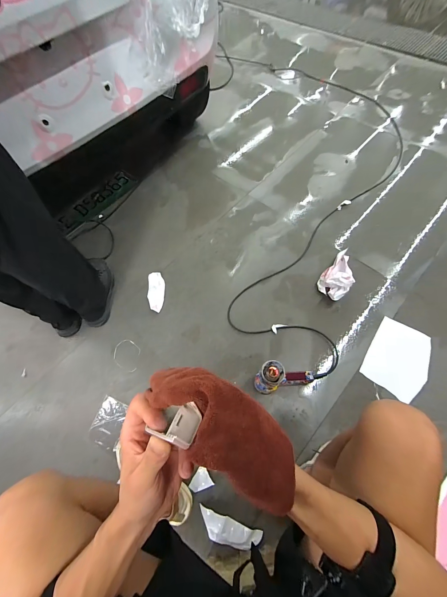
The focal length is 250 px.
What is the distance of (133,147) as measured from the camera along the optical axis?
4.049 ft

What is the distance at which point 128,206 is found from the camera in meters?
1.176

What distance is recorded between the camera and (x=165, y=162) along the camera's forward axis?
53.07 inches

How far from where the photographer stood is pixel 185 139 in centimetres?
134.5

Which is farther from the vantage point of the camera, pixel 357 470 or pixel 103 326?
pixel 103 326

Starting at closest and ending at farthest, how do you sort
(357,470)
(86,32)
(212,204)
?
(357,470) → (86,32) → (212,204)

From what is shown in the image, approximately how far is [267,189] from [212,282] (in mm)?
544

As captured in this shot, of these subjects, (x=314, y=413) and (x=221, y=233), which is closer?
(x=314, y=413)

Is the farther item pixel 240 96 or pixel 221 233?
pixel 240 96

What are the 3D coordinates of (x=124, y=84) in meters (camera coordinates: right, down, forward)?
(-0.322, -0.697, 0.813)

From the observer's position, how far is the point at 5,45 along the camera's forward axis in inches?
22.72

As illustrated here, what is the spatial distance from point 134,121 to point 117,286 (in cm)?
79.1

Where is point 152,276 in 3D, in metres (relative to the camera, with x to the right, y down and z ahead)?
(-0.284, -0.087, 1.000)

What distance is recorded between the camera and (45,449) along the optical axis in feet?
2.665

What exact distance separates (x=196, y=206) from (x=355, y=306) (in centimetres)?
81.8

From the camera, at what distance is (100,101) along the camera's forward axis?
0.796 meters

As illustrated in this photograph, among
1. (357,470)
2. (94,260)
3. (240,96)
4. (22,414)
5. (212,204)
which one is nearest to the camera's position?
(357,470)

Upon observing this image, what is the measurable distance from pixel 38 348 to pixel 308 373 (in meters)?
0.947

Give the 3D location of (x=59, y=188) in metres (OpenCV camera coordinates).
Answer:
(-0.709, -0.476, 1.080)

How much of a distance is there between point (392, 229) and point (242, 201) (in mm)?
662

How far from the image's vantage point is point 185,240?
42.28 inches

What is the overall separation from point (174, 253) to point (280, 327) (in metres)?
0.525

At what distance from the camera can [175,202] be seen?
3.940 feet
